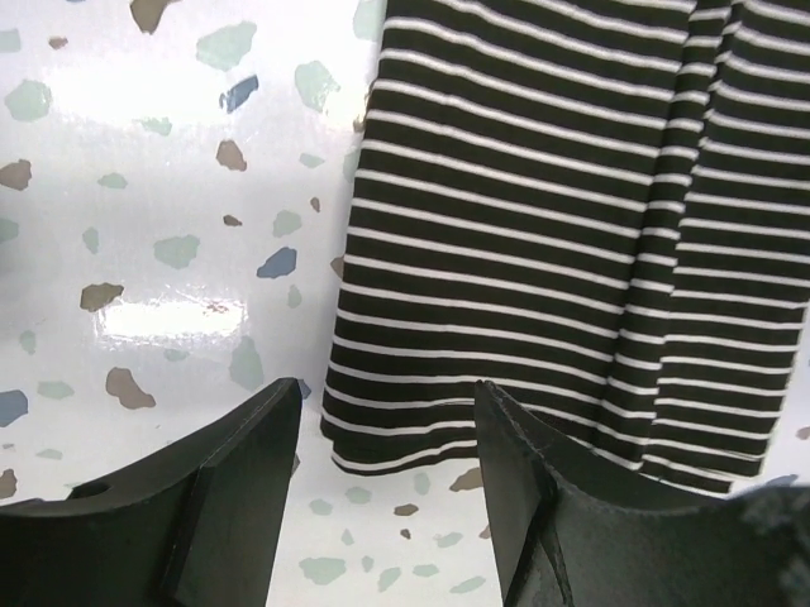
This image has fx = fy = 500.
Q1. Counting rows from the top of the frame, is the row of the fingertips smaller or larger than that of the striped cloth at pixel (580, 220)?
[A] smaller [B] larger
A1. B

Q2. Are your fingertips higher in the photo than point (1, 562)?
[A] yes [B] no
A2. A

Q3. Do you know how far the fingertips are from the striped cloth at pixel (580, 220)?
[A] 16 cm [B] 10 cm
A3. B

